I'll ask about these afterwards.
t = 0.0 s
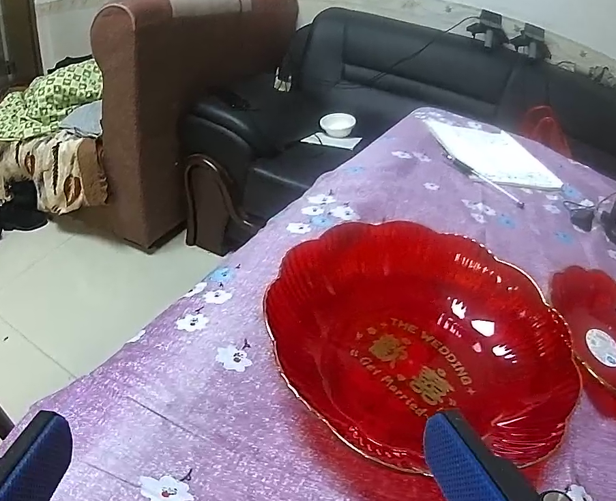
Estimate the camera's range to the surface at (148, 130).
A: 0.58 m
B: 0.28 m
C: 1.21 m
C
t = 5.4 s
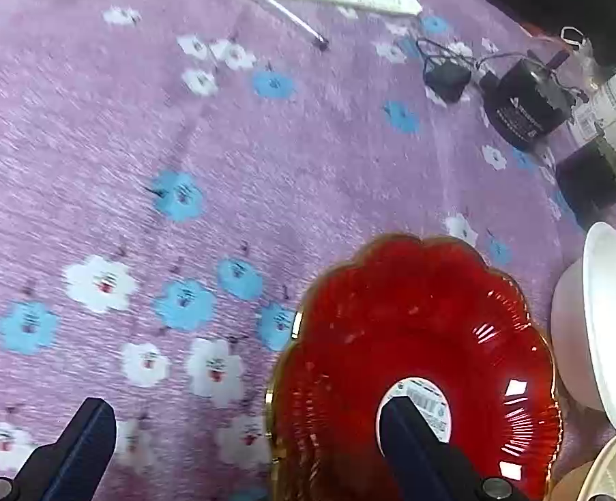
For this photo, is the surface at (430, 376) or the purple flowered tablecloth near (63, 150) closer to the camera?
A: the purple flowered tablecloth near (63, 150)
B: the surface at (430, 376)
A
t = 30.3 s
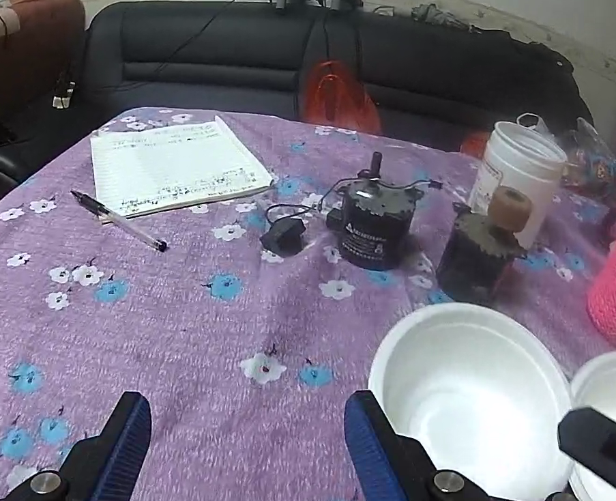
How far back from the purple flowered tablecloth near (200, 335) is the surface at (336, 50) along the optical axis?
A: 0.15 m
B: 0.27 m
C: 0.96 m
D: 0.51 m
C
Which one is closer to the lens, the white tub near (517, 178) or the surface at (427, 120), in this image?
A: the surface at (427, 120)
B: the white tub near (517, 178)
B
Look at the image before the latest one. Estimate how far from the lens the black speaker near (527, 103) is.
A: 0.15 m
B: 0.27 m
B
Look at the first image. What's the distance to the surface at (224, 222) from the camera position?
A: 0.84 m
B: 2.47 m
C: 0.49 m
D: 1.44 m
D
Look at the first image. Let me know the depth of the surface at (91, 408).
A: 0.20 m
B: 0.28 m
A
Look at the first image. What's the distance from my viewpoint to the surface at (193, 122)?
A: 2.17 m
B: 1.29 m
B
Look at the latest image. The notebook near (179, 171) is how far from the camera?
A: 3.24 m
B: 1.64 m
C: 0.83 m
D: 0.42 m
D
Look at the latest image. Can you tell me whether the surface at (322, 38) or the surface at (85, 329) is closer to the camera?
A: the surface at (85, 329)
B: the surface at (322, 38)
A
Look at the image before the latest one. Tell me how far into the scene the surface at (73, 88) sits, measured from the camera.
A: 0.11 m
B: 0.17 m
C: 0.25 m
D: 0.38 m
B
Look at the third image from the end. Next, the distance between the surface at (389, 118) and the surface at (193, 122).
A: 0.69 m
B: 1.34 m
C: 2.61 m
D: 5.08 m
A
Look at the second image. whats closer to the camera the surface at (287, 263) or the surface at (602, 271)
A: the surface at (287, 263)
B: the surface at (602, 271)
A
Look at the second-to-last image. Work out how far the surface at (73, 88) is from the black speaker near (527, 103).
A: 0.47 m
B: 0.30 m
B
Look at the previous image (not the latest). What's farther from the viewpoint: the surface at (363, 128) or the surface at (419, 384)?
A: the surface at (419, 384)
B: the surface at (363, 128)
B
